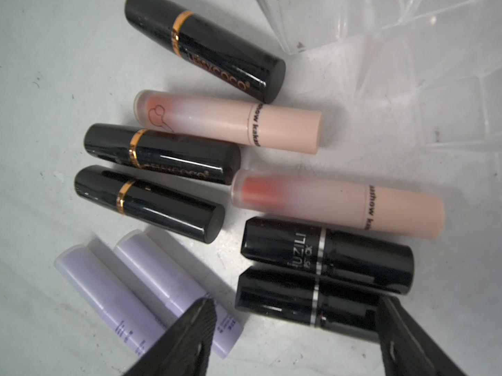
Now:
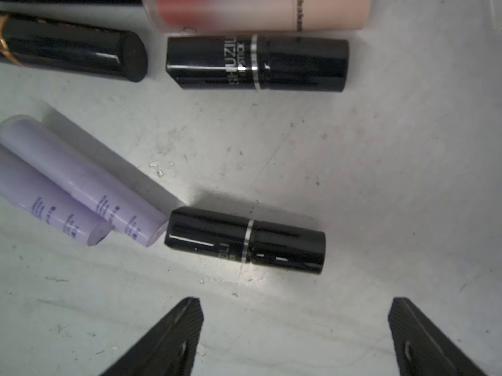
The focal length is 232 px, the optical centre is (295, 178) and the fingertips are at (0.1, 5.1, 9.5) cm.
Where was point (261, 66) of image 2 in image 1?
[326, 266]
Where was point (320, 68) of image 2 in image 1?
[384, 277]
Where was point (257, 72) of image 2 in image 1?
[321, 271]
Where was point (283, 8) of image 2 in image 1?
[354, 210]
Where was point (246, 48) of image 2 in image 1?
[314, 249]
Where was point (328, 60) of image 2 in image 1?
[394, 271]
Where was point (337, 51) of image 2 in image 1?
[402, 264]
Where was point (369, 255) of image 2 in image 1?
out of view
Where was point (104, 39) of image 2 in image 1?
[195, 215]
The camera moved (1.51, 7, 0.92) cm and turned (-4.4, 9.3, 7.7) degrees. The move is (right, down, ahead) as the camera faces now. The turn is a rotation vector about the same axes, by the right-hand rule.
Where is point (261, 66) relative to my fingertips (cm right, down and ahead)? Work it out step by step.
Same point in image 1: (326, 266)
Lens distortion: small
Corrected for the turn = (326, 266) rotated by (4.4, -9.3, -7.7) degrees = (298, 243)
Disparity in y = 243 − 66 = 177 px
Pixels from centre = 243 − 178 = 65 px
Depth = (focal length × move down − pixels from centre × move ahead) ÷ disparity = (232 × 7 − 65 × 0.92) ÷ 177 = (1624 − 59.8) ÷ 177 = 1564.2 ÷ 177 = 8.8 cm
Right of the camera ≈ -1.3 cm
Down from the camera ≈ -4.0 cm
Offset = (right, down, depth) − fingertips = (-1.3, -4.0, 8.8) − (0.1, 5.1, 9.5) = (-1.4, -9.1, -0.7) cm
Is that point where the fingertips would close? no
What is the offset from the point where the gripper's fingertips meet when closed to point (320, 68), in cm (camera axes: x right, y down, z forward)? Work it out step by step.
Same point in image 1: (384, 277)
Lens distortion: small
Corrected for the turn = (384, 277) rotated by (4.4, -9.3, -7.7) degrees = (352, 243)
Disparity in y = 243 − 68 = 175 px
Pixels from centre = 243 − 178 = 65 px
Depth = (focal length × move down − pixels from centre × move ahead) ÷ disparity = (232 × 7 − 65 × 0.92) ÷ 175 = (1624 − 59.8) ÷ 175 = 1564.2 ÷ 175 = 8.9 cm
Right of the camera ≈ 0.9 cm
Down from the camera ≈ -4.0 cm
Offset = (right, down, depth) − fingertips = (0.9, -4.0, 8.9) − (0.1, 5.1, 9.5) = (0.8, -9.1, -0.6) cm
Is that point where the fingertips would close? no
